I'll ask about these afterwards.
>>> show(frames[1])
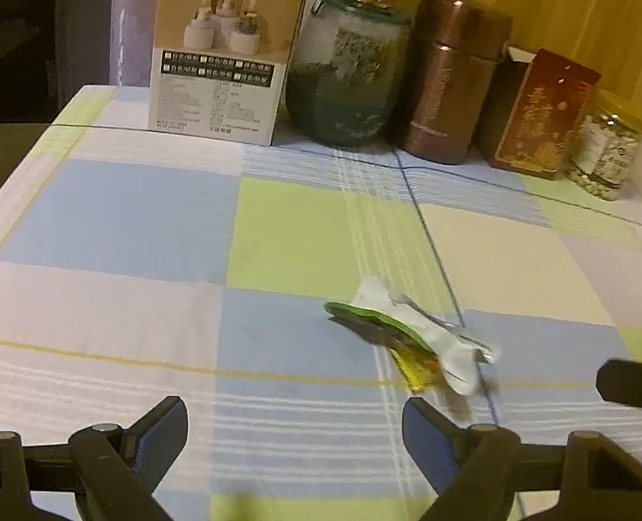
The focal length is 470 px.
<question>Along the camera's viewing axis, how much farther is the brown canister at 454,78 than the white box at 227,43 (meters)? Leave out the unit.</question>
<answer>0.078</answer>
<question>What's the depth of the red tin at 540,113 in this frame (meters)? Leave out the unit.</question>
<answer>0.518</answer>
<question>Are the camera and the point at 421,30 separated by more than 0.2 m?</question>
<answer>yes</answer>
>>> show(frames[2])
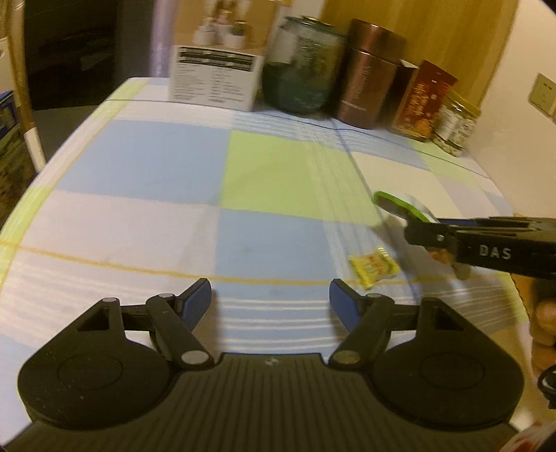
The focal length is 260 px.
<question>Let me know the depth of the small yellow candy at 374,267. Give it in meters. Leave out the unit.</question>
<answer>0.216</answer>
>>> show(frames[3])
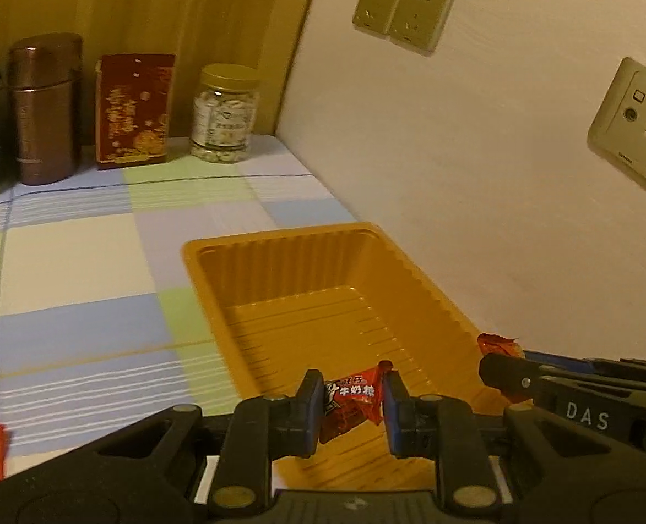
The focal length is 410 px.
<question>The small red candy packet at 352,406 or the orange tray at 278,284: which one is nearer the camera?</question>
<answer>small red candy packet</answer>
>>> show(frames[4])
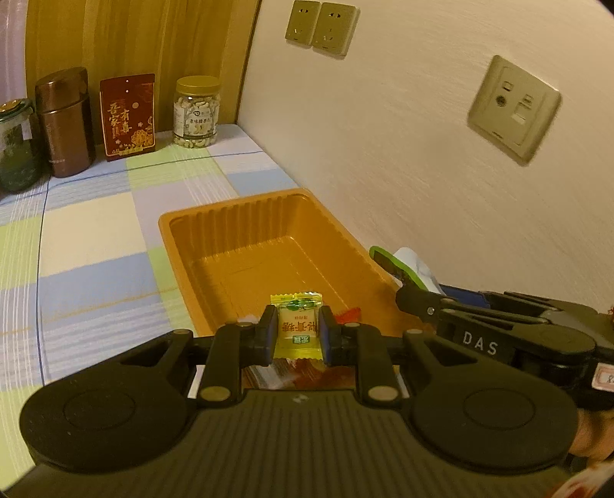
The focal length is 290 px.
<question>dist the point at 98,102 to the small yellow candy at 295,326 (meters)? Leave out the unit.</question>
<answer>0.572</answer>
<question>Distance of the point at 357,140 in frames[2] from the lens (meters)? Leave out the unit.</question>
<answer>0.395</answer>
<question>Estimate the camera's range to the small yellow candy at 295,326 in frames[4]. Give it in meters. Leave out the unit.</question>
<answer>0.148</answer>
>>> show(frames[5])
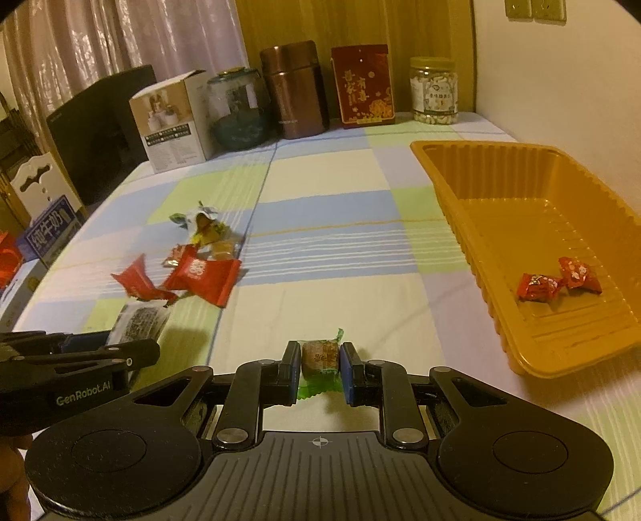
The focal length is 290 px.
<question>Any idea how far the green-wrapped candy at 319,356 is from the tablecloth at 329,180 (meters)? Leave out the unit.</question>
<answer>0.309</answer>
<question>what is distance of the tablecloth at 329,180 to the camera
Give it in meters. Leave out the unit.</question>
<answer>0.389</answer>
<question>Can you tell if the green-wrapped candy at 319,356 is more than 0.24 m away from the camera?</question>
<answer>no</answer>
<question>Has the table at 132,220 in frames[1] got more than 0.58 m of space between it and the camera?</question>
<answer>no</answer>
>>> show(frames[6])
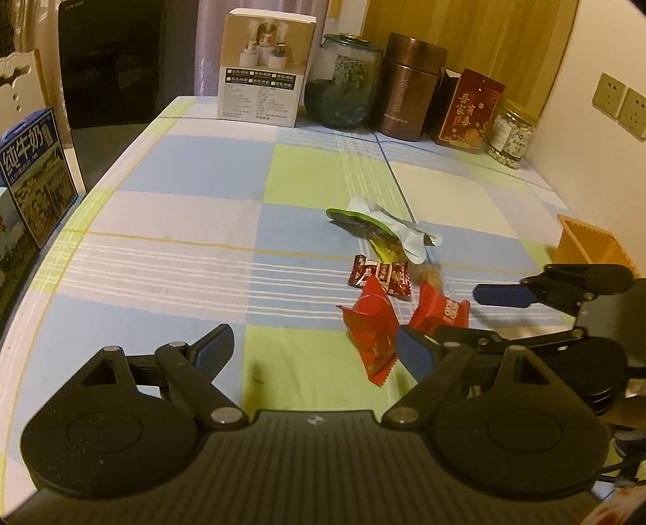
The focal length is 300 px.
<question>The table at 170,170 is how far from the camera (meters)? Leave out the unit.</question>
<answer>0.328</answer>
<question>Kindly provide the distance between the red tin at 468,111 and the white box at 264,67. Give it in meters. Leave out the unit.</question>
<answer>0.380</answer>
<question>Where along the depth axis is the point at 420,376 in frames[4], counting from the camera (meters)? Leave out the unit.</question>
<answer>0.073</answer>
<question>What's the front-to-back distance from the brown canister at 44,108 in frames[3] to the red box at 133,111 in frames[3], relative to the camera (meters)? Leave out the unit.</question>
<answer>0.080</answer>
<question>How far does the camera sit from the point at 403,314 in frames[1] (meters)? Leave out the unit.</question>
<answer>0.294</answer>
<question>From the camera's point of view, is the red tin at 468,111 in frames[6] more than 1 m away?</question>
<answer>no</answer>
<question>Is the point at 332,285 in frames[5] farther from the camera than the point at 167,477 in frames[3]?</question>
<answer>yes</answer>
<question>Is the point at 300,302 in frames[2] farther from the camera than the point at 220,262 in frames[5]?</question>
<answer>no</answer>
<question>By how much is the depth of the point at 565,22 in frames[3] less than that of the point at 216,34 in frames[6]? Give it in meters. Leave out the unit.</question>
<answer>0.747</answer>
